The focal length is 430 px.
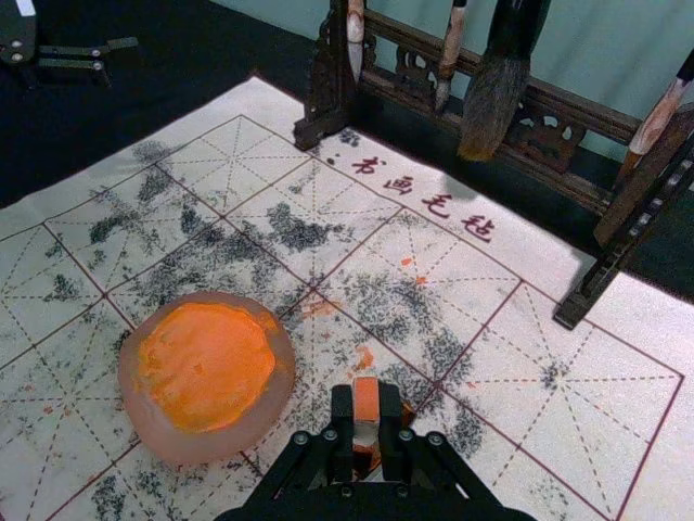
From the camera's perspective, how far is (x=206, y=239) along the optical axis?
31.5 cm

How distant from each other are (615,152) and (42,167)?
1.600 ft

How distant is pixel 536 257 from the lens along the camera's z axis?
0.294m

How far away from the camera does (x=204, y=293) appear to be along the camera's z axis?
269 millimetres

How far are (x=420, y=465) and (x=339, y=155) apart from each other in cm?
29.1

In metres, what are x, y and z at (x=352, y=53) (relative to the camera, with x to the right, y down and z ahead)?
(0.006, -0.155, 0.317)

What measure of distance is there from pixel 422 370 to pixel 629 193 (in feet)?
0.494

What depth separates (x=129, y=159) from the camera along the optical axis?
0.376 meters

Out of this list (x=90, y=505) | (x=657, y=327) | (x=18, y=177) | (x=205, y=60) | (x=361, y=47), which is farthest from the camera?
(x=205, y=60)

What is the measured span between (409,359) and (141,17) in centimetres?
57.4

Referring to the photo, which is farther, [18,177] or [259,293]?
[18,177]

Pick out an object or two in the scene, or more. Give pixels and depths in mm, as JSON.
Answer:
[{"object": "orange-ended block", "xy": [368, 398], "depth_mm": 149}]

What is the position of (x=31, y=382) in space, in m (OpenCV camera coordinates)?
(-0.184, 0.072, 0.249)

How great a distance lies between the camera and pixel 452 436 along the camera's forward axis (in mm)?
223

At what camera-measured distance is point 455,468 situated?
0.120 m

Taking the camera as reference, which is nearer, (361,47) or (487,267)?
(487,267)

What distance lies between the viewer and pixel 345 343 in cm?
25.9

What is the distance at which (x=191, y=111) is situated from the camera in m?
0.419
